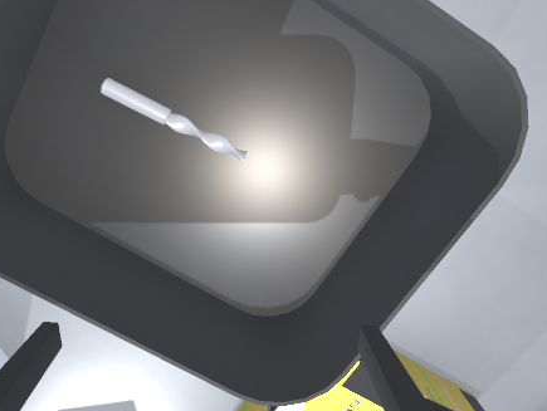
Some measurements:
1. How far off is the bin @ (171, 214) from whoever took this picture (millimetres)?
218mm
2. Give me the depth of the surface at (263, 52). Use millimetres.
200mm
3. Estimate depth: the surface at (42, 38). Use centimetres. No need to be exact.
19cm
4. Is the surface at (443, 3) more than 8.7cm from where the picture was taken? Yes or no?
yes
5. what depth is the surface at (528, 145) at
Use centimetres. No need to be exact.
23cm
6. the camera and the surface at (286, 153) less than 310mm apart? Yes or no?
yes
